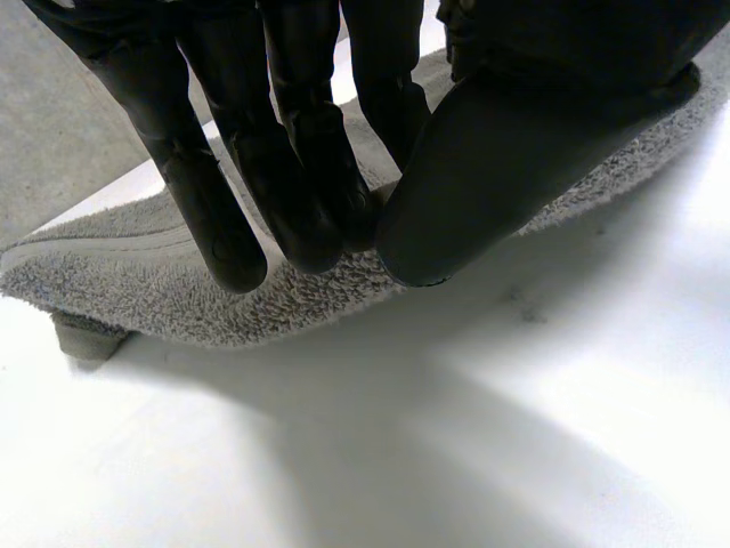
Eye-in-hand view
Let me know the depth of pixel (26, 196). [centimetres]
60.7 cm
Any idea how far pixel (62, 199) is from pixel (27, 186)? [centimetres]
4.1 cm
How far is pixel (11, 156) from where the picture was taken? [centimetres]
58.5 cm
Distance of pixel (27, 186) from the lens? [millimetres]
604 mm
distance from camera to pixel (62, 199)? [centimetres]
63.3 cm
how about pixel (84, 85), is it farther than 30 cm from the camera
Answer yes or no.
yes
